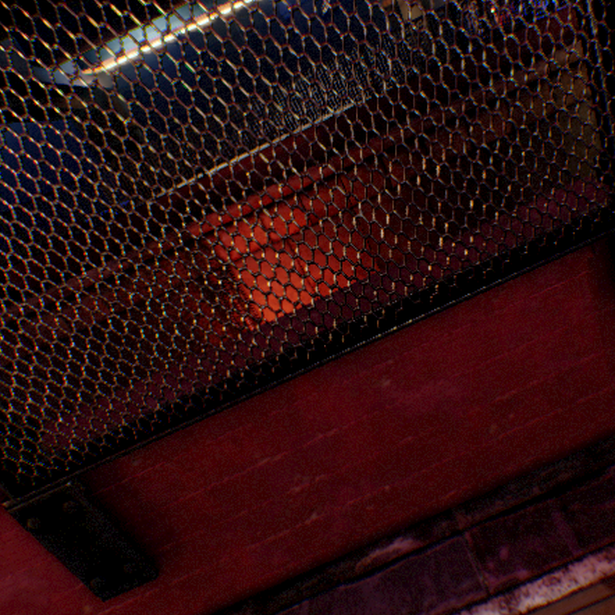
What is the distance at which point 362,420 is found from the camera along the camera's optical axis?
1762 mm

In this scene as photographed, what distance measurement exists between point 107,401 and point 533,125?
1267 cm

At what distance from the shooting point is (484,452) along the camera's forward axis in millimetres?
1865

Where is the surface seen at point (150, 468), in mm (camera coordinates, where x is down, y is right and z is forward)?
(597, -573, 1801)

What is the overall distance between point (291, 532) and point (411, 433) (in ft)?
2.23

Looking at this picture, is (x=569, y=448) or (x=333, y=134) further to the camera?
(x=569, y=448)

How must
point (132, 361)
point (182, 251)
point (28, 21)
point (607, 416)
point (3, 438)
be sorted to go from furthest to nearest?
point (132, 361) > point (182, 251) > point (607, 416) > point (3, 438) > point (28, 21)

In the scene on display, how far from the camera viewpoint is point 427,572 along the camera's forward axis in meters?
1.82

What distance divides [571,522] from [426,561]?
0.59m

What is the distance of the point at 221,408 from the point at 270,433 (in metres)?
0.38

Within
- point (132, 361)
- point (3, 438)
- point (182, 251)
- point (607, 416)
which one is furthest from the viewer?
point (132, 361)

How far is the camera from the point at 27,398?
46.1ft

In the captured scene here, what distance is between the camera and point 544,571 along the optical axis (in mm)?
1638

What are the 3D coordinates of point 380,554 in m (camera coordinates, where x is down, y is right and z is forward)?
(1.05, 0.33, 1.97)

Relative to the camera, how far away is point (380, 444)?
182 centimetres

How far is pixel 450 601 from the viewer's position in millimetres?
1710

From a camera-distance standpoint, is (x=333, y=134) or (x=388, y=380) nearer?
(x=333, y=134)

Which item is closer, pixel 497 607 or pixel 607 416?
pixel 497 607

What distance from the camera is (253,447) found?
179cm

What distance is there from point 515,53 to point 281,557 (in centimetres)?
1274

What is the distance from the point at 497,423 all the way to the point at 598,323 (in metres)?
0.57

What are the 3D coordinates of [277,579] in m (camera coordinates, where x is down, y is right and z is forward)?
(1.20, -0.11, 2.10)

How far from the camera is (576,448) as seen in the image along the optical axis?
74.2 inches
